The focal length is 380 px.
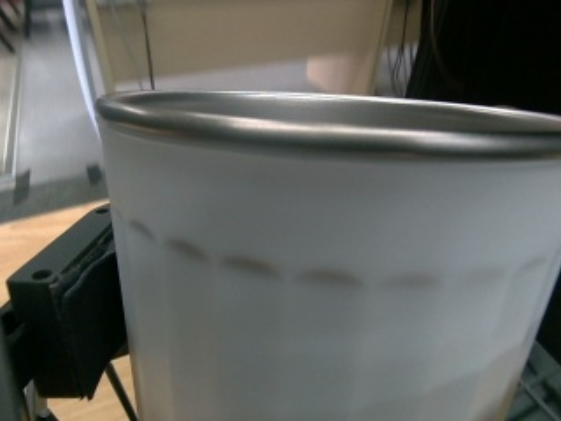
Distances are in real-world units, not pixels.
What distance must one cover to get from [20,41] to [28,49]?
0.743 ft

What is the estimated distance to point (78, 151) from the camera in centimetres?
154.8

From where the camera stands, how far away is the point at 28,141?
1588 millimetres

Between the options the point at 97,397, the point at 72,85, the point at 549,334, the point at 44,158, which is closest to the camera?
the point at 549,334

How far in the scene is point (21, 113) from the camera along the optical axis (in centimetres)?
177.4

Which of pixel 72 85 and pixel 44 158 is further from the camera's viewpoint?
pixel 72 85

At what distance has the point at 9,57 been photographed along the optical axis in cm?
232.9

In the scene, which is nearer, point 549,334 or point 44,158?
point 549,334

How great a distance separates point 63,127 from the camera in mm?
1699

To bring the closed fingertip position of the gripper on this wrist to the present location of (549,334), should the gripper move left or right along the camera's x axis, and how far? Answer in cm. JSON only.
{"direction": "right", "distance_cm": 4.4}

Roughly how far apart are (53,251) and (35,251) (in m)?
0.27

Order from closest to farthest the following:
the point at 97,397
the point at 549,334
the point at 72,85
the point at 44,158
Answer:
1. the point at 549,334
2. the point at 97,397
3. the point at 44,158
4. the point at 72,85

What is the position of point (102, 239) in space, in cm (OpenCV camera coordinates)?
(-3.6, 0.6, 7.6)

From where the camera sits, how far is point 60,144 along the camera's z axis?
1.58 meters

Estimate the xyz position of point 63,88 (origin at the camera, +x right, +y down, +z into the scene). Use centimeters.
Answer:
(-116.5, -65.5, 201.7)

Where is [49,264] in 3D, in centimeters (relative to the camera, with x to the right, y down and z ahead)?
(-4.1, 1.0, 6.7)

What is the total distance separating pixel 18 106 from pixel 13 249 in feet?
6.43

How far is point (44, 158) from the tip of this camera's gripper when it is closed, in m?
1.69

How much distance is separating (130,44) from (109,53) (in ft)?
0.24

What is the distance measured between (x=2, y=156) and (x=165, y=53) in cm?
80.9

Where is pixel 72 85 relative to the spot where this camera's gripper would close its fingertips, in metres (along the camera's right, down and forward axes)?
(-1.142, -0.692, 1.935)

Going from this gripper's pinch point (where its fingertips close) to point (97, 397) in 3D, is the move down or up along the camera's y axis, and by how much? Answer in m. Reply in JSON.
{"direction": "down", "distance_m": 0.096}

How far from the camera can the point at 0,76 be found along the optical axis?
6.860 feet

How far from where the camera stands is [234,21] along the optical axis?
4.239 ft

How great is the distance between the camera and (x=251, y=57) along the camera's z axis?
54.87 inches

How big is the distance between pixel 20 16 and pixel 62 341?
351.7cm
